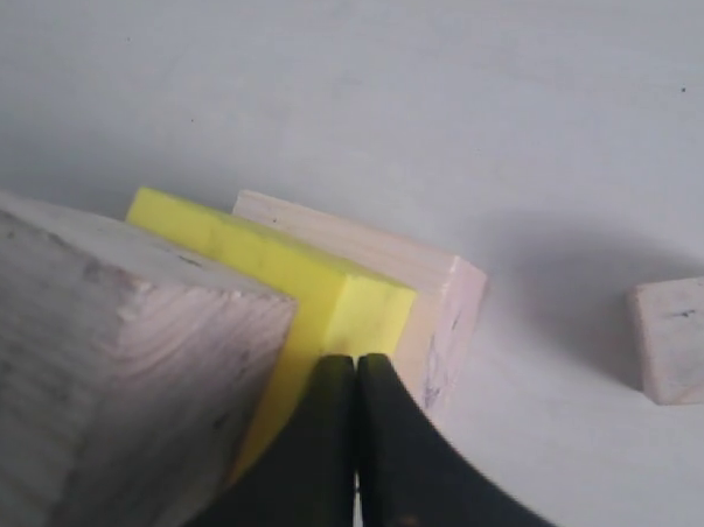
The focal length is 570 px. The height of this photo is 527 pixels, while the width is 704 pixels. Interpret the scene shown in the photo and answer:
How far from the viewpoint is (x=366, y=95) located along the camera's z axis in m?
0.275

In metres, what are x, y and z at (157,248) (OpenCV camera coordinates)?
(-0.037, -0.003, 0.109)

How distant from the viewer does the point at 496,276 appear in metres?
0.244

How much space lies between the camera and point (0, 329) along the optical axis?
8.0cm

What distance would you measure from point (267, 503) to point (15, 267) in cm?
4.7

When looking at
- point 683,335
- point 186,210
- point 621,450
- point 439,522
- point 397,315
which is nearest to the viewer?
point 439,522

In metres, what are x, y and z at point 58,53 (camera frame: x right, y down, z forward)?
(-0.182, -0.131, 0.355)

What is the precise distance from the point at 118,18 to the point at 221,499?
0.344 m

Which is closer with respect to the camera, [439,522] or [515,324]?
[439,522]

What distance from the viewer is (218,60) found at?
1.015 ft

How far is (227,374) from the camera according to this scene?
9.9 cm

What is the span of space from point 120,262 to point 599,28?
0.763 ft

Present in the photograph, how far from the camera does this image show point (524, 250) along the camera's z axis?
241 millimetres

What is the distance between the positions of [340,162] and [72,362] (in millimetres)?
213

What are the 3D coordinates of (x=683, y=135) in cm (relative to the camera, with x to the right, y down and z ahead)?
(12.9, -5.0, 22.5)

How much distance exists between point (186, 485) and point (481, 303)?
0.545 feet

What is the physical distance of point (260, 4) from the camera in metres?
0.304

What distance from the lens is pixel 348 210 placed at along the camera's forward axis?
272mm

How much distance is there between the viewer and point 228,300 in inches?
3.64

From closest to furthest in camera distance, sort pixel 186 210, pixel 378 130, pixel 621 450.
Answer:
1. pixel 186 210
2. pixel 621 450
3. pixel 378 130

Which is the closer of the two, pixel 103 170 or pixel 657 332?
pixel 657 332

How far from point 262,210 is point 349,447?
0.117 meters

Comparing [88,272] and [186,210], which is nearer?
[88,272]
